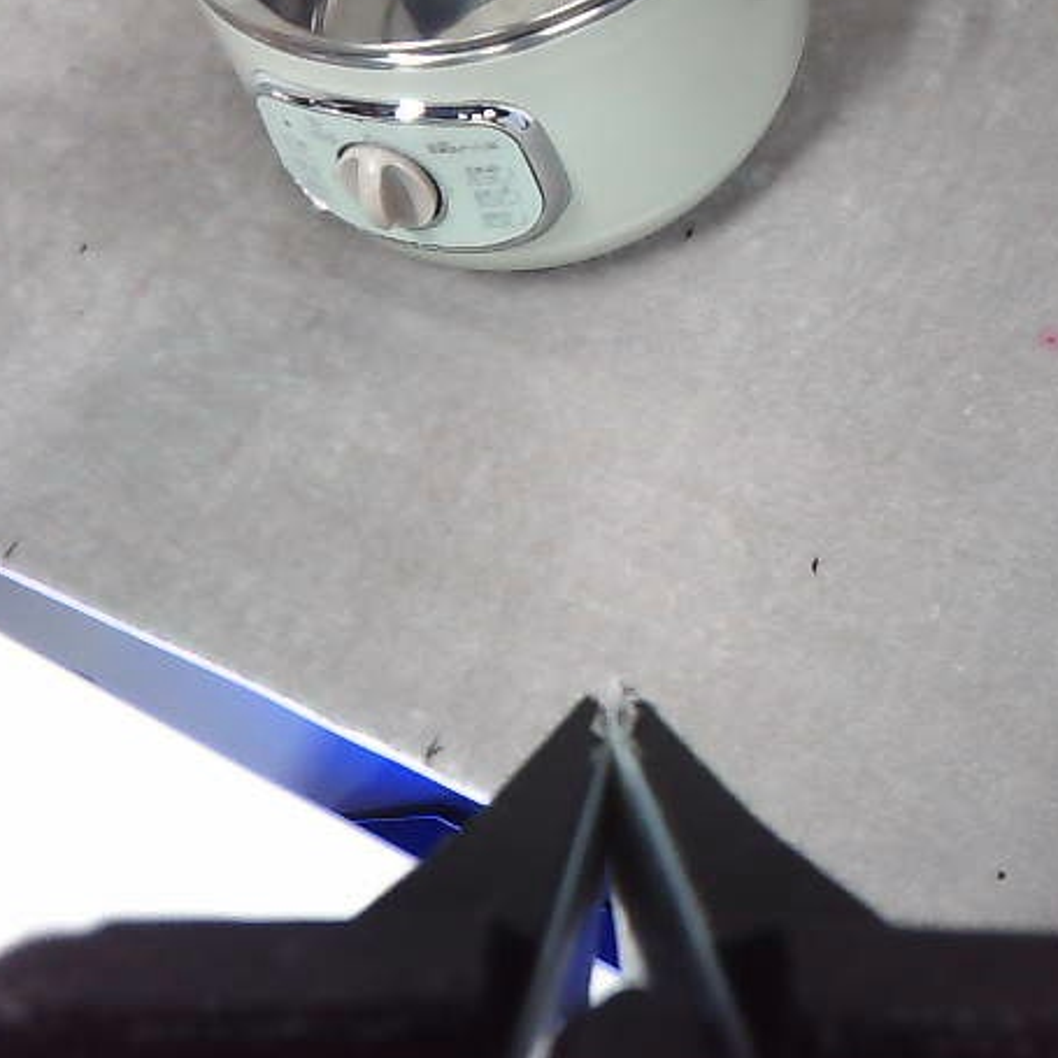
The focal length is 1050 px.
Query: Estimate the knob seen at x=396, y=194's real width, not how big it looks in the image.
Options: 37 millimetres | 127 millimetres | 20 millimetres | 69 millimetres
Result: 37 millimetres
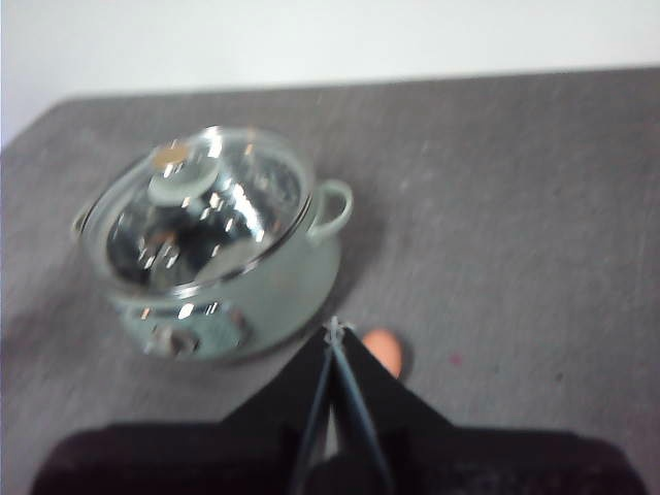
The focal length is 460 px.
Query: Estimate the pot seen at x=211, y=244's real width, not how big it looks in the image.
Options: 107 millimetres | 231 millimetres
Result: 231 millimetres
